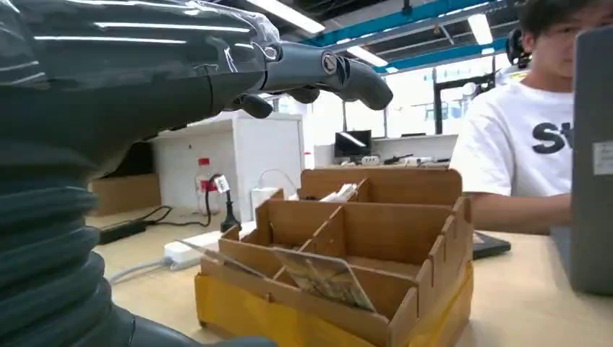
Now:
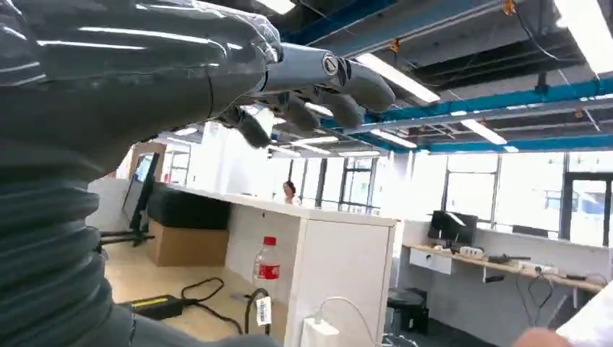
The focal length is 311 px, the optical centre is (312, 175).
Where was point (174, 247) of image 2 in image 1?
[113, 197]
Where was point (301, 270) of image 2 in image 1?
[241, 155]
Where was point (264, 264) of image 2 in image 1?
[204, 179]
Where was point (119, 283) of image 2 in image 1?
hidden
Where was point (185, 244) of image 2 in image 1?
[119, 192]
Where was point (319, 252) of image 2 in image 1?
[251, 142]
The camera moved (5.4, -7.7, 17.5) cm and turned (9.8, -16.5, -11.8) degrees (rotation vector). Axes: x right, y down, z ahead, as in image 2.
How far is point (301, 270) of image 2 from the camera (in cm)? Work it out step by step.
Match in image 1: (241, 155)
Lens distortion: small
Without the rotation = (241, 155) rotated by (-9.8, 16.5, 11.8) degrees = (331, 204)
Disparity in y = 204 - 270 = -66 px
Pixels from centre = 204 - 175 = 29 px
Depth = (focal length * move down - pixels from centre * move ahead) / disparity = (311 * (-7.7) - 29 * 17.5) / (-66) = (-2394.7 - 507.5) / (-66) = -2902.2 / (-66) = 44.0 cm
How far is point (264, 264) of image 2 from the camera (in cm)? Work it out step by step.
Match in image 1: (204, 179)
Lens distortion: small
Without the rotation = (204, 179) rotated by (-9.8, 16.5, 11.8) degrees = (293, 219)
Disparity in y = 219 - 264 = -45 px
Pixels from centre = 219 - 175 = 44 px
Depth = (focal length * move down - pixels from centre * move ahead) / disparity = (311 * (-7.7) - 44 * 17.5) / (-45) = (-2394.7 - 770) / (-45) = -3164.7 / (-45) = 70.3 cm
